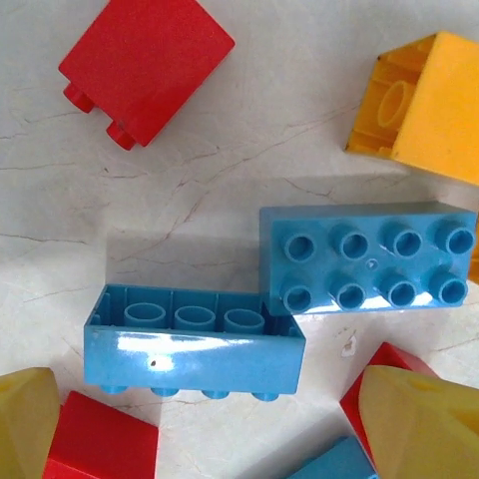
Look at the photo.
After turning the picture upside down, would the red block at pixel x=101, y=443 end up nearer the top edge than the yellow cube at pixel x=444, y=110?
yes
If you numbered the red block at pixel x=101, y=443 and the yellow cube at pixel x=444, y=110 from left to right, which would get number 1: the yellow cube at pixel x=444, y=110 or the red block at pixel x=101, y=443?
the red block
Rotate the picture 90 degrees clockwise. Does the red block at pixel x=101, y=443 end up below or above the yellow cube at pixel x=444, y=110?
above
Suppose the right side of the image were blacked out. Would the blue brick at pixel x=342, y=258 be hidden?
yes
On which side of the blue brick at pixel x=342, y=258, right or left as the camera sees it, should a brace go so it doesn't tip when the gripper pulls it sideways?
left
